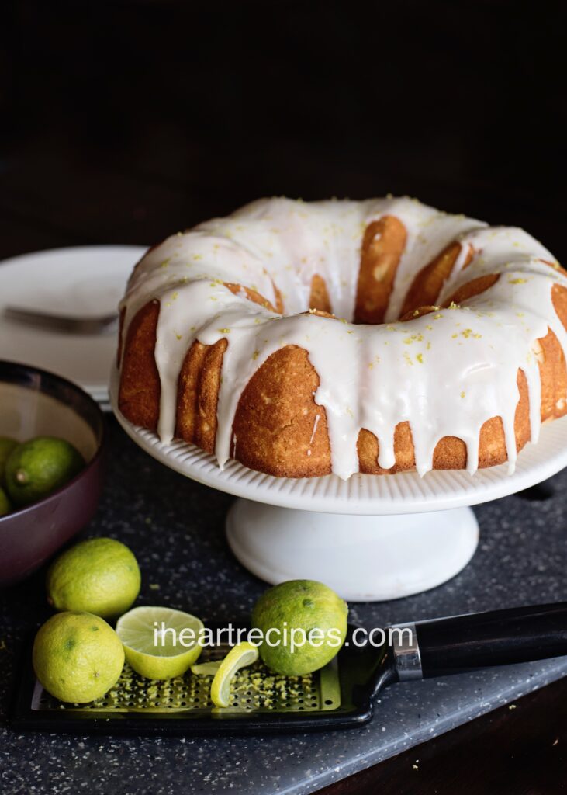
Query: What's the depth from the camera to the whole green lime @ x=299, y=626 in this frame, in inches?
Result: 30.7 inches.
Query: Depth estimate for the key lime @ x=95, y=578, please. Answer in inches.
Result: 32.5 inches.
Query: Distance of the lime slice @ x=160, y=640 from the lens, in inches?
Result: 31.7 inches.
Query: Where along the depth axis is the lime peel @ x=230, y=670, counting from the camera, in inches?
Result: 30.7 inches.
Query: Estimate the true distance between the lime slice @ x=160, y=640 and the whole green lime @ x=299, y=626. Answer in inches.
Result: 3.1 inches.
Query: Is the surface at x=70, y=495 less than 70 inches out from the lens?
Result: Yes.
